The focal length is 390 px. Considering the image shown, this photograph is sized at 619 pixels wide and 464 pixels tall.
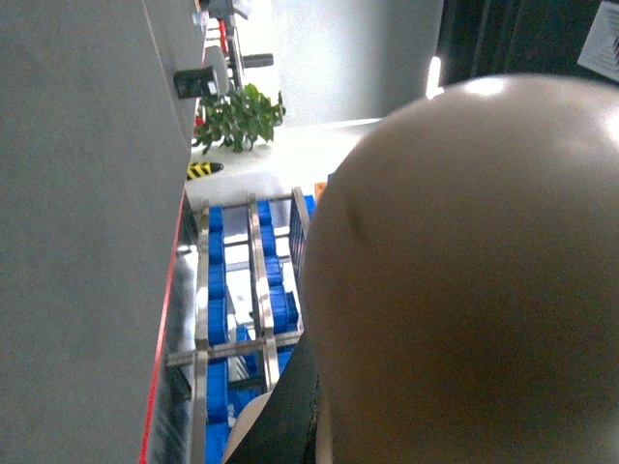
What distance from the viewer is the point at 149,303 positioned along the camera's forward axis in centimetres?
74.5

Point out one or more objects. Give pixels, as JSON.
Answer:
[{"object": "steel rack", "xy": [203, 291]}]

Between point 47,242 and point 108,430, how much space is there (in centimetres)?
26.0

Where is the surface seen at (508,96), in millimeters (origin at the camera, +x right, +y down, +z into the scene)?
(31, -24, 64)

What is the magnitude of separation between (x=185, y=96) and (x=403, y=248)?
4.851 ft

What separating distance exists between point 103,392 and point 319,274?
21.99 inches

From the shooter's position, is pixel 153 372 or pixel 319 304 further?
pixel 153 372

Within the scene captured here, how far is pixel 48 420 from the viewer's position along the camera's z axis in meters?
0.39

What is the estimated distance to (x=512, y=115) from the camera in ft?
0.20

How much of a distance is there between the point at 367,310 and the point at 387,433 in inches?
0.83

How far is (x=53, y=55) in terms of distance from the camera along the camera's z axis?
0.53 m

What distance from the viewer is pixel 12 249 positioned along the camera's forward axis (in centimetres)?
38.1

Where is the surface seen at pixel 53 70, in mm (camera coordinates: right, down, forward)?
(-356, -231, 519)

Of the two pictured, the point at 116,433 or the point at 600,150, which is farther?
the point at 116,433

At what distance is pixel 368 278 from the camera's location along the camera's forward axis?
0.211 ft

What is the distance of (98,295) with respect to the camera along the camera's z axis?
1.793 feet

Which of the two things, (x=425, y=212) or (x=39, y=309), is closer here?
(x=425, y=212)

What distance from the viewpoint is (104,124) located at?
2.178 feet
